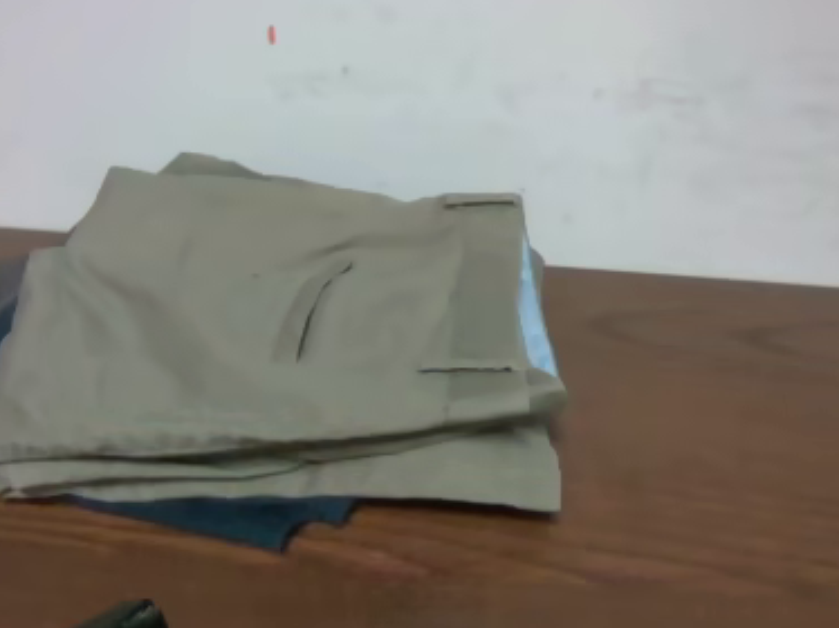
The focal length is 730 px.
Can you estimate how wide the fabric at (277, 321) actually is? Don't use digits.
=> twenty-five centimetres
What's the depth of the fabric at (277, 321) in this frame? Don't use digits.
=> thirty-six centimetres
